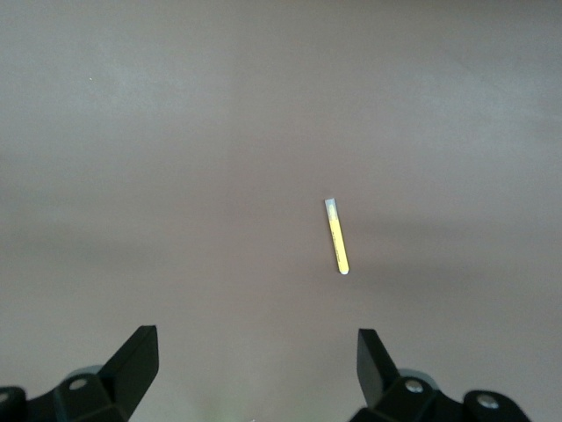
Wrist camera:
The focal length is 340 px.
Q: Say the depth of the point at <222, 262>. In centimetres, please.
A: 57 cm.
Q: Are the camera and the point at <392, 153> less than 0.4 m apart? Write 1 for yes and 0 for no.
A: 0
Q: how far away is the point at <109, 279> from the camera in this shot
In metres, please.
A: I'd estimate 0.57 m.
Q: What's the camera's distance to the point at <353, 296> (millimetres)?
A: Looks like 593 mm.
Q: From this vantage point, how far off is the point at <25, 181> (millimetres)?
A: Roughly 534 mm.
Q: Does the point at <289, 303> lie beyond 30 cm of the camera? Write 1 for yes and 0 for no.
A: 1
